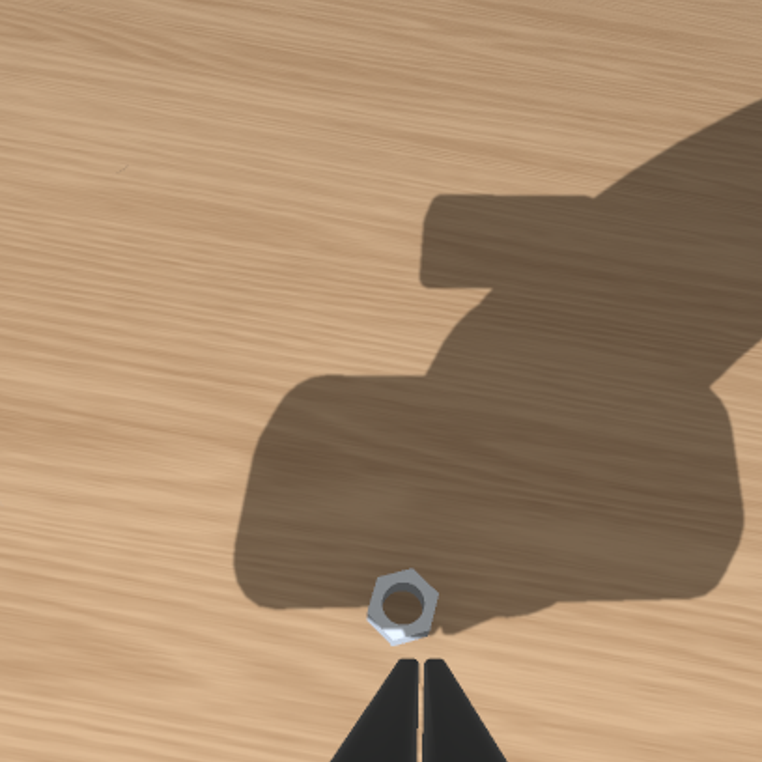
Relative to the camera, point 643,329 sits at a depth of 0.221 meters.
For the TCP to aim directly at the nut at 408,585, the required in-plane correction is 0.004 meters to the left and 0.011 meters up.
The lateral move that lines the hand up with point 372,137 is 0.020 meters to the left.
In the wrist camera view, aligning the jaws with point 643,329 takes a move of 0.075 meters to the right and 0.083 meters up.
